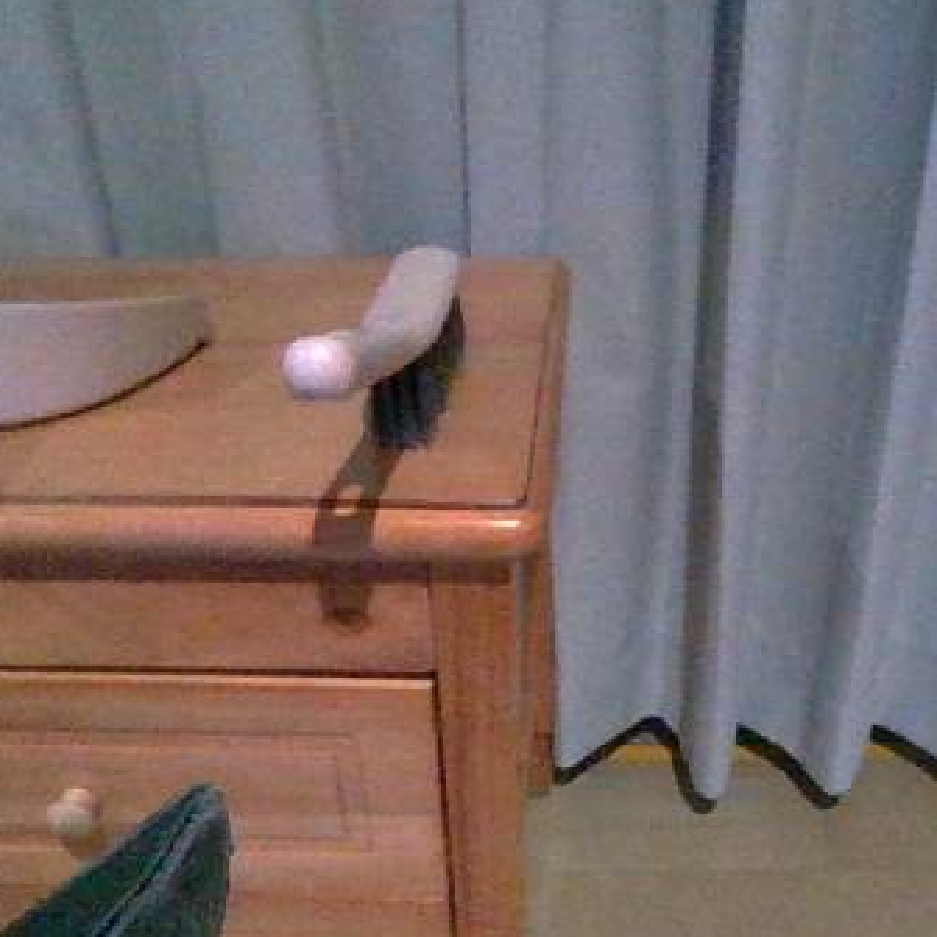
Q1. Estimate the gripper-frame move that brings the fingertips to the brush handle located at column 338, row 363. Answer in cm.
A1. 9.9 to the left, 6.9 down, 32.2 forward

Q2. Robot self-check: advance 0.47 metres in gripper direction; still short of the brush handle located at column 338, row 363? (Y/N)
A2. N

